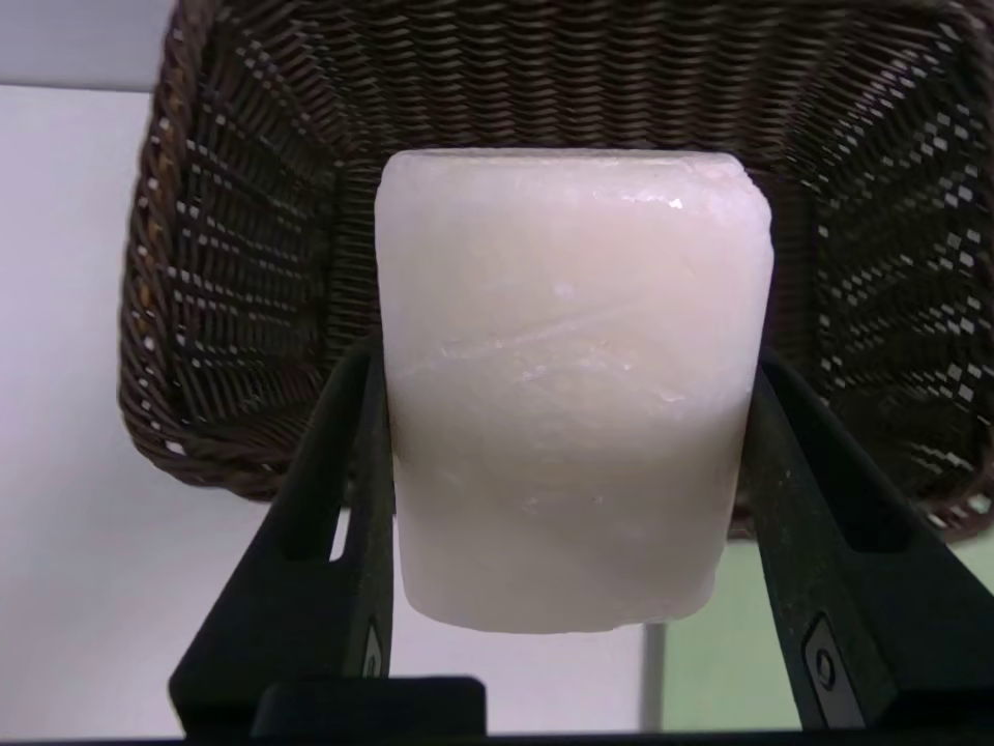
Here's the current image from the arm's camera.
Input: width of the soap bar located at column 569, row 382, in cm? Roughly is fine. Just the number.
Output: 6
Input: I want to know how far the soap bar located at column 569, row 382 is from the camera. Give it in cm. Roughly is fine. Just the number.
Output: 11
